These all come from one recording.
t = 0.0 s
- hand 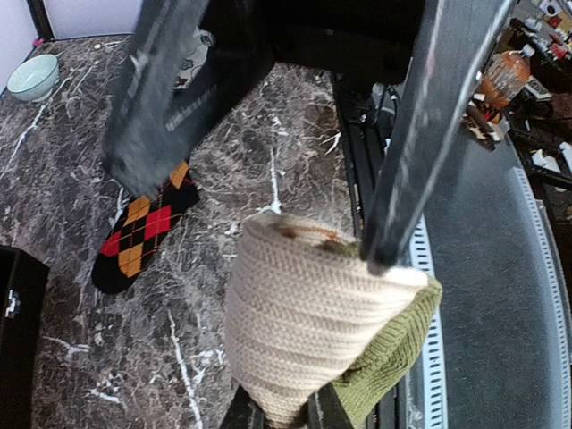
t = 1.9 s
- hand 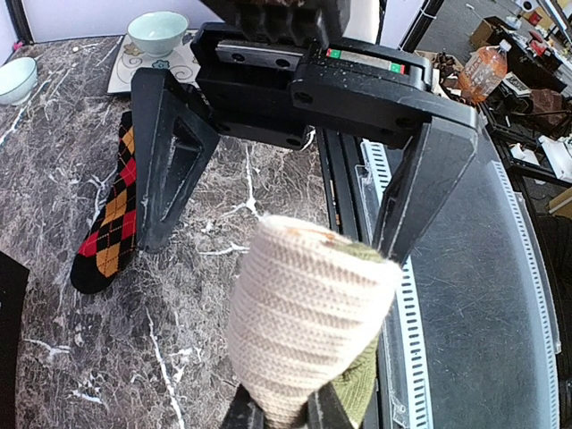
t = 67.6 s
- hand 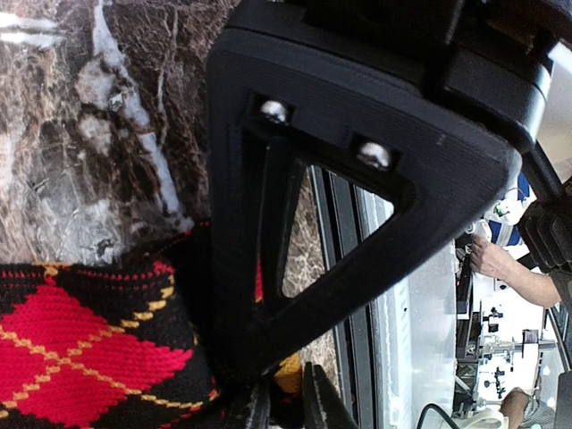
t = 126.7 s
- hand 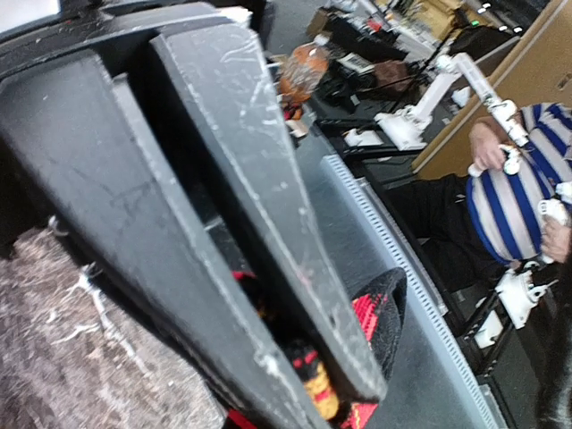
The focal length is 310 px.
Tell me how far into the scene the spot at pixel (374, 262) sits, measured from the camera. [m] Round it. 0.60
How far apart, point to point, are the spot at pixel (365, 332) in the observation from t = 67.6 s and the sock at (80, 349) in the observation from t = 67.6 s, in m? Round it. 0.16
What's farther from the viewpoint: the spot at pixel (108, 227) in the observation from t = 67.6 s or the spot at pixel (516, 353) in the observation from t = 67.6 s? spot at pixel (516, 353) in the observation from t = 67.6 s
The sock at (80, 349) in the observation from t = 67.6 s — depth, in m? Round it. 0.05
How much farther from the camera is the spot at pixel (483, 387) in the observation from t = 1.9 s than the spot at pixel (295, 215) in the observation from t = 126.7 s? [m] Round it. 0.31
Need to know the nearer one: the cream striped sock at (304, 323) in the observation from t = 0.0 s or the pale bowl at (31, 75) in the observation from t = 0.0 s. cream striped sock
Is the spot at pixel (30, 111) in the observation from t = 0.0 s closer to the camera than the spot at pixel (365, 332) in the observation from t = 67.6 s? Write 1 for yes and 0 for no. 0
